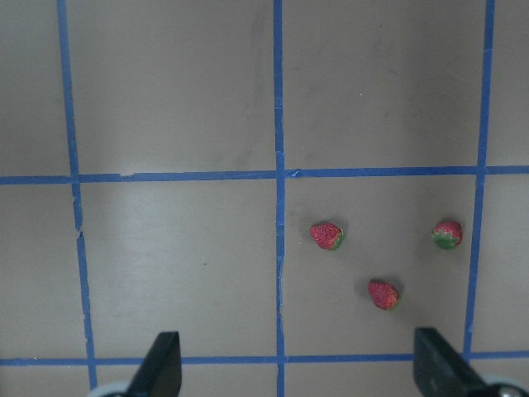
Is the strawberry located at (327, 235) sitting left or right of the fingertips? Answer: right
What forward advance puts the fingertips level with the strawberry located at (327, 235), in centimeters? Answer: 28
